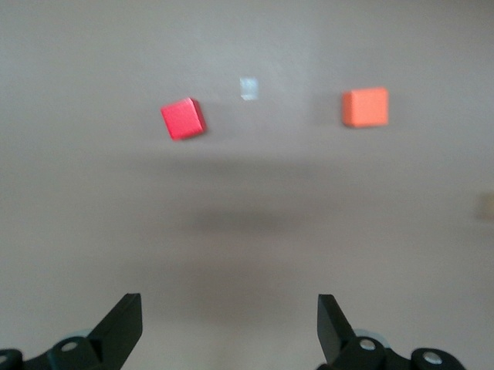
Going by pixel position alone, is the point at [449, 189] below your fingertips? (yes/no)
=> no
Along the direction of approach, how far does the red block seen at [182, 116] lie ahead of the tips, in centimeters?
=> 28.7
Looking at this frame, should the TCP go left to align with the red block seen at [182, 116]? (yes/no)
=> yes
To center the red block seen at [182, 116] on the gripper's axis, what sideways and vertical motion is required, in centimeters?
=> left by 8.8 / up by 14.4
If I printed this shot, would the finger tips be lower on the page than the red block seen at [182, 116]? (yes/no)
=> yes
